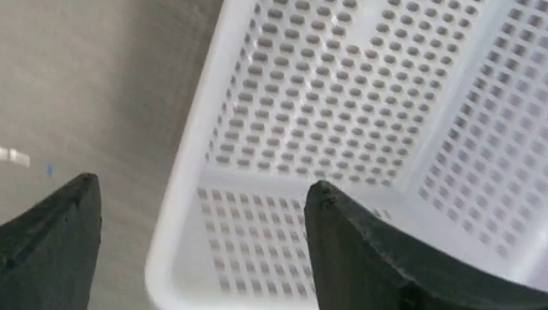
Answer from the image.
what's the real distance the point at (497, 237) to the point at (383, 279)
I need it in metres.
0.332 m

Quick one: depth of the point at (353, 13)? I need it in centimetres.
34.8 cm

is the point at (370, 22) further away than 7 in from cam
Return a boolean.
true

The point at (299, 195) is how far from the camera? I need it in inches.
15.7 in

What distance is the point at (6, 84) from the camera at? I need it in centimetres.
29.2 cm

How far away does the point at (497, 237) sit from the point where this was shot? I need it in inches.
15.3 in

